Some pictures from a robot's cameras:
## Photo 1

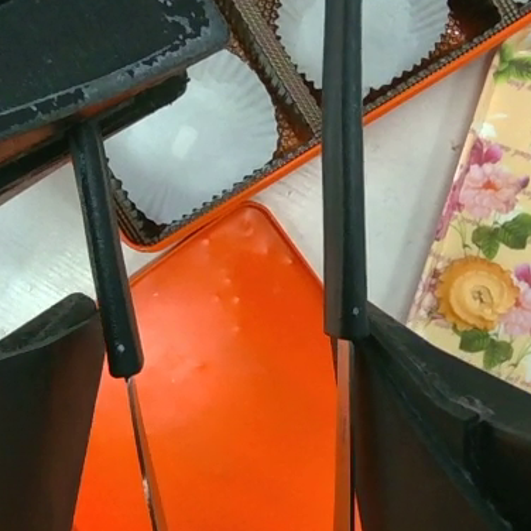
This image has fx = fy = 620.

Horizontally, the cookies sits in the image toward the right.
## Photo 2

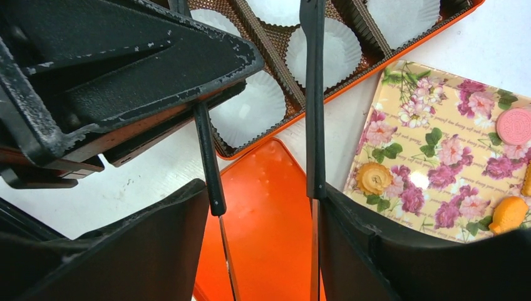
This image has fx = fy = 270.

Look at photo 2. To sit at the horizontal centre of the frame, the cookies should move left.
